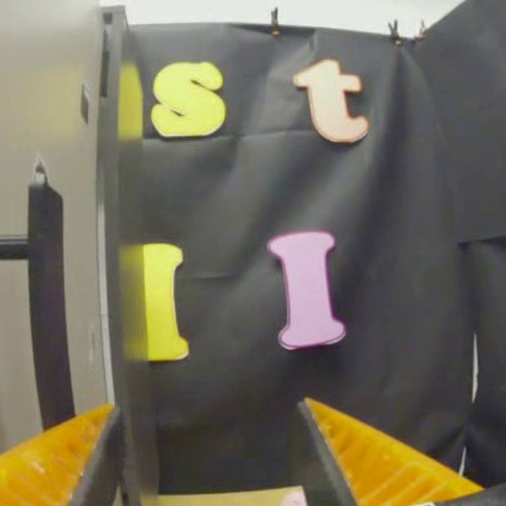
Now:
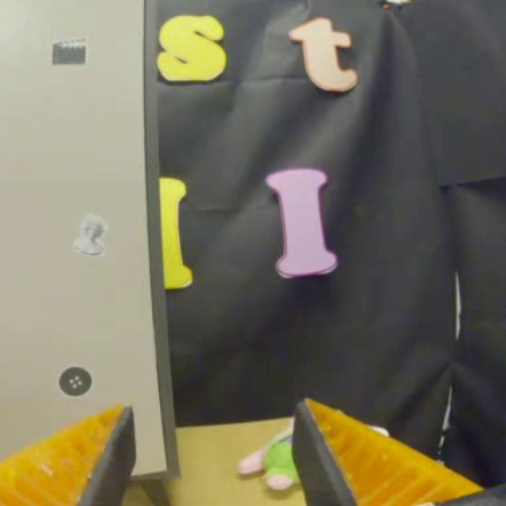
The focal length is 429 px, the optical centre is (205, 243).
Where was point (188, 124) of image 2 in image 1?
[185, 184]
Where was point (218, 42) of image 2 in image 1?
[216, 91]
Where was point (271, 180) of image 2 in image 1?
[275, 245]
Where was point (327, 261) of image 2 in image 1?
[335, 330]
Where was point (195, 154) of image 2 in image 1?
[192, 217]
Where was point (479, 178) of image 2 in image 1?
[501, 233]
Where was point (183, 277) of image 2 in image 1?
[178, 349]
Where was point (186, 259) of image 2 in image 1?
[181, 331]
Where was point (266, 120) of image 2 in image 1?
[269, 178]
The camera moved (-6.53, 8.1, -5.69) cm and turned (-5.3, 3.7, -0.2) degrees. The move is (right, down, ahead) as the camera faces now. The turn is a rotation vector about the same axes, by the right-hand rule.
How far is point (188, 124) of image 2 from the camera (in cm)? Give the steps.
In image 1: (185, 184)
Lens distortion: too large to triangulate
Depth ≈ 101.1 cm
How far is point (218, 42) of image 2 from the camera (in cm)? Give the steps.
In image 1: (216, 91)
Lens distortion: too large to triangulate
Depth ≈ 100.9 cm
